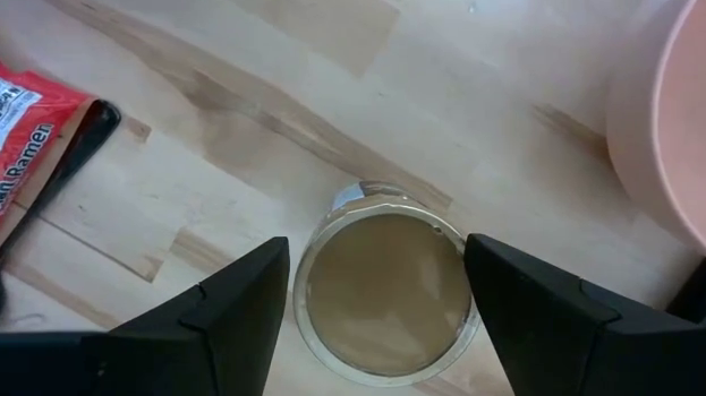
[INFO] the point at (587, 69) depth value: 20.6 cm.
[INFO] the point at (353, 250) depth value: 11.3 cm.
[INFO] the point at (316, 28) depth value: 20.9 cm.
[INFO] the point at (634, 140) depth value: 15.9 cm.
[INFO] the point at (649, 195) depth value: 16.1 cm.
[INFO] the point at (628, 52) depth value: 18.3 cm.
